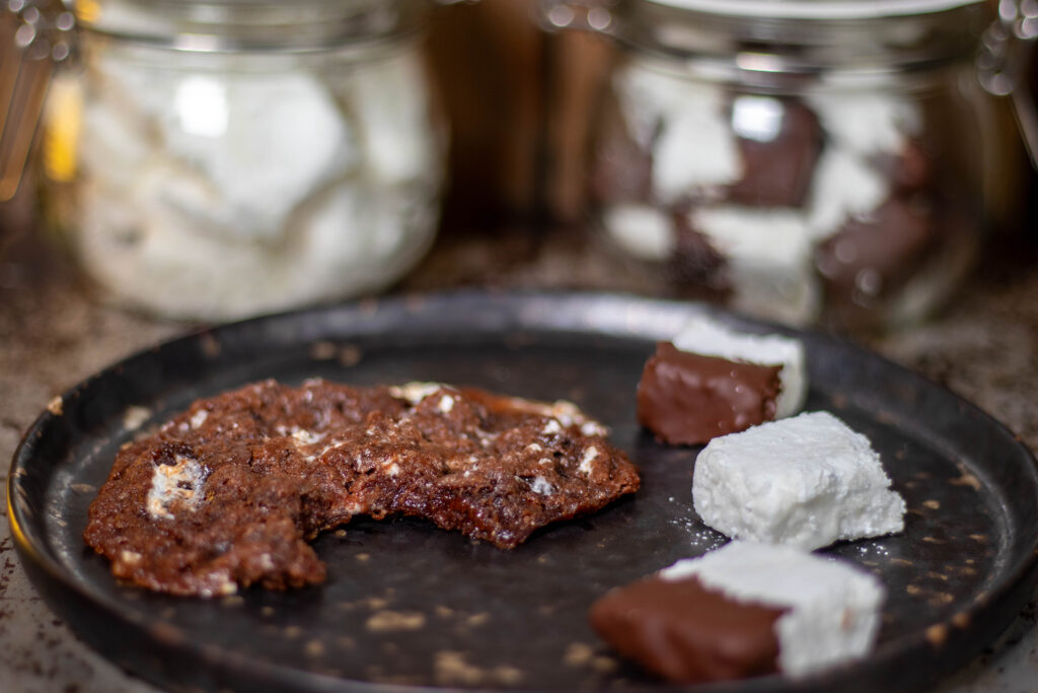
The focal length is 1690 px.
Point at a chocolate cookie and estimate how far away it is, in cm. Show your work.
Pixel: (342, 472)
Edge pixels: (92, 509), (619, 451)
Apparent size = √((619 − 92)² + (509 − 451)²) = 530 px
Physical size ≈ 10.3 cm
Distance from the camera = focal length × physical size ÷ apparent size = 1690 × 10.3 ÷ 530 = 32.8 cm
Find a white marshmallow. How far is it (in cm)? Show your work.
Pixel: (806, 598)
Edge pixels: (677, 562), (876, 633)
Apparent size = √((876 − 677)² + (633 − 562)²) = 211 px
Physical size ≈ 3.5 cm
Distance from the camera = focal length × physical size ÷ apparent size = 1690 × 3.5 ÷ 211 = 28.0 cm
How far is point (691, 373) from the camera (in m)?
0.356
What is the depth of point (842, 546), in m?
0.321
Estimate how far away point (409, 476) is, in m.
0.327
